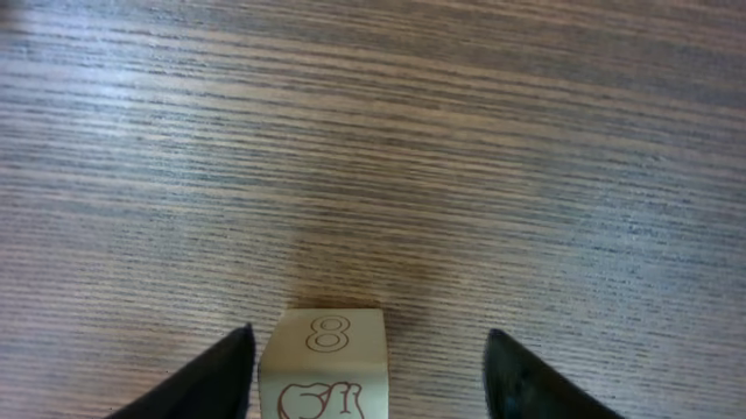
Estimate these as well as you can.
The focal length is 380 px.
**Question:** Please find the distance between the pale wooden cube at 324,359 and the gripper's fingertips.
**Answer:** 0.5 in

